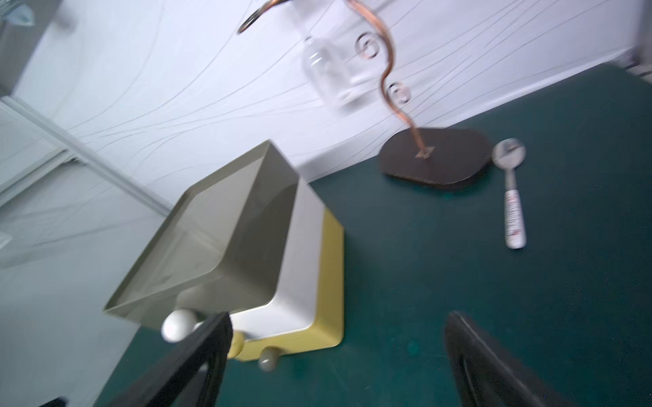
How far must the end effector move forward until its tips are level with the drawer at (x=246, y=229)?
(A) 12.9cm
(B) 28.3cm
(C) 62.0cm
A
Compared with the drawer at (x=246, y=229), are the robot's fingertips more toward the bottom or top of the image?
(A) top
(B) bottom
B
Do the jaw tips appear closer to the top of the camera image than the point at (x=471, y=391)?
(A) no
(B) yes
B
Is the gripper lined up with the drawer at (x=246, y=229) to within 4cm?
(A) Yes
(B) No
B
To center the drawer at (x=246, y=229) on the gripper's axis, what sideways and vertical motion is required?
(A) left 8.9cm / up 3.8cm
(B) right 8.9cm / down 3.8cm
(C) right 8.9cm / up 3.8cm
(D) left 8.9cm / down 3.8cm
D
